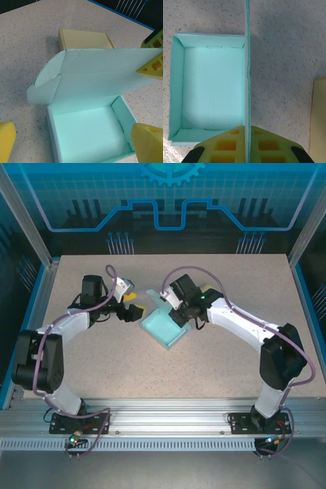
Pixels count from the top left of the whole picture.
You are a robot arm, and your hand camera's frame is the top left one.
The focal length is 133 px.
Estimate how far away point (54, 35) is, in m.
0.42
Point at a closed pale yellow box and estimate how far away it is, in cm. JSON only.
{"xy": [83, 40], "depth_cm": 36.5}
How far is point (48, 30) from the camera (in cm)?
43.7
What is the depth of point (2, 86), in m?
0.27
